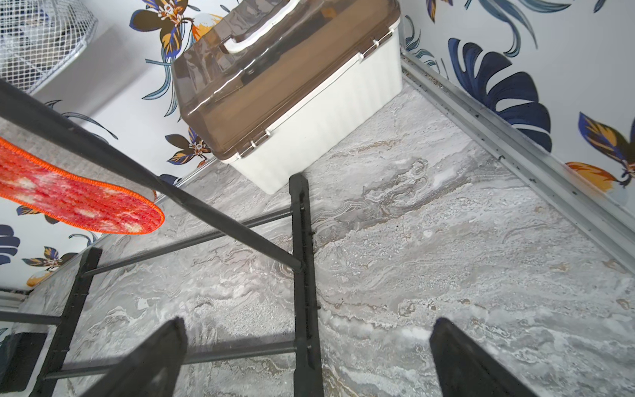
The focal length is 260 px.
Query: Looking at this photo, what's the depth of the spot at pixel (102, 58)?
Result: 42.4 centimeters
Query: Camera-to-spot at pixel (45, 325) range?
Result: 59.2 centimeters
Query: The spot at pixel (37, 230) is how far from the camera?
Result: 61.5 centimeters
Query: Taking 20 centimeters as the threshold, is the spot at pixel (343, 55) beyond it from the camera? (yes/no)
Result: yes
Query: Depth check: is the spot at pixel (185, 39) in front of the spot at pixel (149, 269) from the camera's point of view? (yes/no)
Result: yes
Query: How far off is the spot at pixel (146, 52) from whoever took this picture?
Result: 44.3 centimeters
